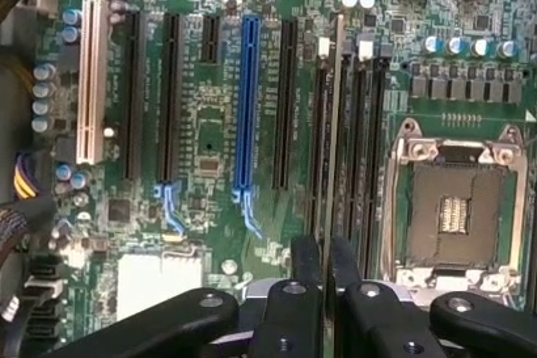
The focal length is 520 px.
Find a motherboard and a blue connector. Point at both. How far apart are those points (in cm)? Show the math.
Motherboard: at (246, 95), depth ≈ 26.8 cm
Blue connector: at (249, 46), depth ≈ 26.5 cm
Offset across the image ≈ 2.5 cm
Depth offset = 26.8 - 26.5 = 0.3 cm
Total distance = sqrt(offset across the image^2 + depth offset^2) = sqrt(2.5^2 + 0.3^2) = 2.5 cm
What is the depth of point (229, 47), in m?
0.274
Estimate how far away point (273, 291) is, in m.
0.113
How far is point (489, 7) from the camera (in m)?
0.274
